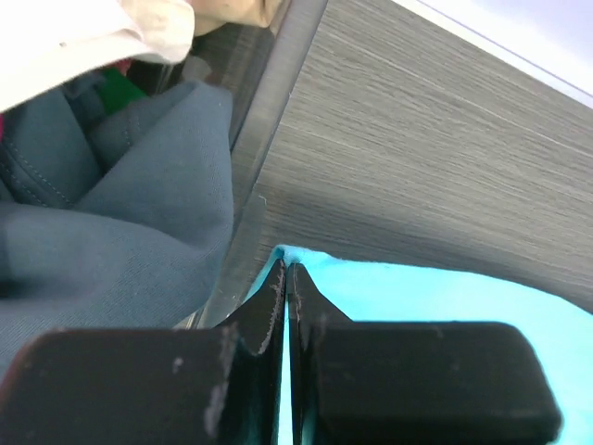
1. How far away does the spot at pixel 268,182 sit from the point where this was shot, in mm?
262 mm
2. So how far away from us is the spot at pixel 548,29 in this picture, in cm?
26.7 cm
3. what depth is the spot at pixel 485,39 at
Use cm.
29.3 cm
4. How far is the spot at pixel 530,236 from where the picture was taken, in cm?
33.4 cm
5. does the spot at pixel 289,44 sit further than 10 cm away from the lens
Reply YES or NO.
YES
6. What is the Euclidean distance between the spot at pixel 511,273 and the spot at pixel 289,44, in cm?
27.8 cm
